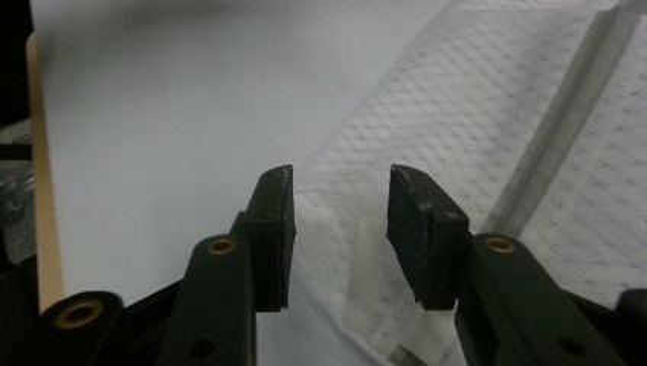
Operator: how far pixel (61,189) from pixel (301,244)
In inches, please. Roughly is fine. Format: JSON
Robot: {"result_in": 6}
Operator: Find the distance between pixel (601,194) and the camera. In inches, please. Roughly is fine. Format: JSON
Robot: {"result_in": 5}
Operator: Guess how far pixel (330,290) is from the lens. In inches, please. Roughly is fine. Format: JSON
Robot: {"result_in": 5}
